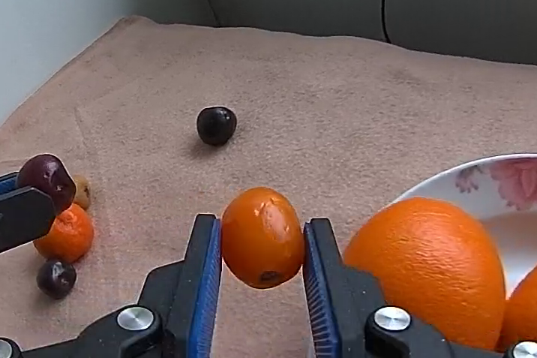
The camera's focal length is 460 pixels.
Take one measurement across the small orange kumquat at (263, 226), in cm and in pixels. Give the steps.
True span ≈ 2.8 cm
Opposite edges: (263, 187), (263, 289)
Span in the image = 289 - 187 = 102 px
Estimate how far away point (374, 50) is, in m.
0.343
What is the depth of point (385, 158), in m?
0.264
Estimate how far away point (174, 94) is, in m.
0.375
